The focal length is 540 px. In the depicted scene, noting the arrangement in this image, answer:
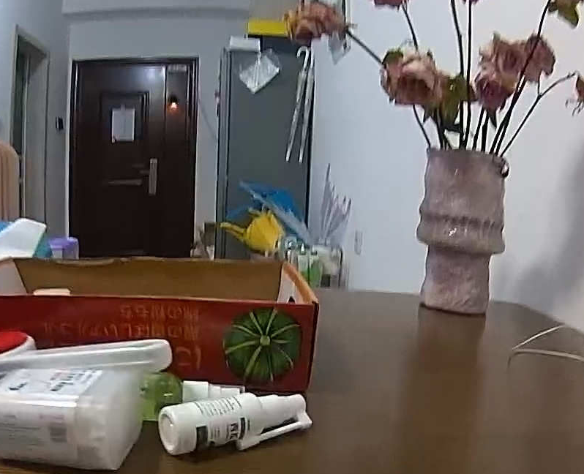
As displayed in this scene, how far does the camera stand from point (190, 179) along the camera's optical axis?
4.954 meters

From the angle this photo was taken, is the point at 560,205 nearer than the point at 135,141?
Yes

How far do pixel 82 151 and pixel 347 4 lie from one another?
3239 millimetres

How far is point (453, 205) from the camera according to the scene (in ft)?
2.508

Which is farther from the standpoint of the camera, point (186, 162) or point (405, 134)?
point (186, 162)

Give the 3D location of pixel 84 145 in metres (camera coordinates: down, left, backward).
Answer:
(-0.916, 1.869, -4.770)

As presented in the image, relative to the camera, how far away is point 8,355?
0.318m

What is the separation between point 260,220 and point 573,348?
242.2 centimetres

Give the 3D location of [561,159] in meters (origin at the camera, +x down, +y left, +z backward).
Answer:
(-0.153, -0.461, -0.850)

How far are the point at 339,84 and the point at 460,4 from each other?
1.398 metres

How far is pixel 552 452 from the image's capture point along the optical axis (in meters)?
0.332

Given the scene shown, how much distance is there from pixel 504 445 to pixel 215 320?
229 millimetres

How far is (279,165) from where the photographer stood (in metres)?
3.340

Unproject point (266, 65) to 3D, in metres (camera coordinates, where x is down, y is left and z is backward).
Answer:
(-1.074, 0.125, -3.276)

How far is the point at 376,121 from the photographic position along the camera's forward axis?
2.045 metres

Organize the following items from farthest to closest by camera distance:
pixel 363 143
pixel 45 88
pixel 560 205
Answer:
pixel 45 88 → pixel 363 143 → pixel 560 205

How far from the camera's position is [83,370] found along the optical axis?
0.988 ft

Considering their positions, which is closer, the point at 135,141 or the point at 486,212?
the point at 486,212

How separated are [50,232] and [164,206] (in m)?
1.070

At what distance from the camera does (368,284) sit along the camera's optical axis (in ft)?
6.613

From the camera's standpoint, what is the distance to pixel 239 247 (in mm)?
3304

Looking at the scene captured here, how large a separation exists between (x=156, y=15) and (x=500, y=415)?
507.5 cm

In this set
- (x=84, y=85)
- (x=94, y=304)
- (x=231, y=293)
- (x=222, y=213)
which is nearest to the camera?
(x=94, y=304)
